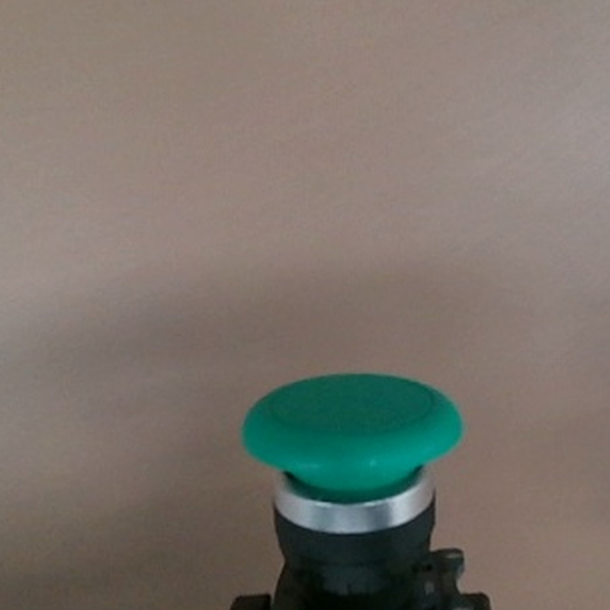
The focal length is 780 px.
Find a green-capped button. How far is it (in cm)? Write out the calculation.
Pixel: (351, 435)
Edges: (245, 438), (459, 438)
Size in the image = 459 - 245 = 214 px
True size ≈ 3.7 cm
Distance = focal length × true size / size in the image = 780 × 3.7 / 214 = 13.5 cm
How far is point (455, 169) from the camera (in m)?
0.256
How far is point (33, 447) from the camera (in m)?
0.274
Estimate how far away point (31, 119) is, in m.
0.256
